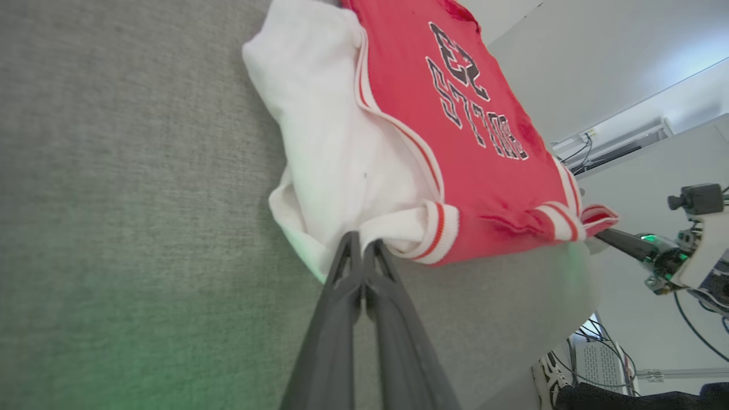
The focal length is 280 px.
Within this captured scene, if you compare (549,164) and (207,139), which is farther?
(549,164)

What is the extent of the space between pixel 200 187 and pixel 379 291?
0.078 meters

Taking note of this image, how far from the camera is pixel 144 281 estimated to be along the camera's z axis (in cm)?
9.0

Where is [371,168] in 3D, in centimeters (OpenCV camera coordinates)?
(0.4, -1.3, 13.0)

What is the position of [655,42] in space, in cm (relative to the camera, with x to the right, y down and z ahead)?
(96.8, -50.7, 87.1)

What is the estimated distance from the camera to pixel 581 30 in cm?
78.0

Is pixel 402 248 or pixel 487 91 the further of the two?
pixel 487 91

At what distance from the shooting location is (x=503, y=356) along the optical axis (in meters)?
0.200

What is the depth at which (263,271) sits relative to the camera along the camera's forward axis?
11.3 centimetres

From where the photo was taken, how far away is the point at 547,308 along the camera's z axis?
26.7 centimetres

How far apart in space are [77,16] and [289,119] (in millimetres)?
82

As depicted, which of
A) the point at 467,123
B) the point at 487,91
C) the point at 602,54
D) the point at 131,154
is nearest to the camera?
the point at 131,154

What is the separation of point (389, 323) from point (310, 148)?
7.3cm

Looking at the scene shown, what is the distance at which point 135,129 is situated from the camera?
0.318 feet

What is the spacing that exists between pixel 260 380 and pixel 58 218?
0.085 m

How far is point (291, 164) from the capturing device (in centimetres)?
11.0

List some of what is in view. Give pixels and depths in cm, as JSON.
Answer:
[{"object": "pale wall", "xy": [569, 57], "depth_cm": 88.2}]

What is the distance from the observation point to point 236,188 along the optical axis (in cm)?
11.3
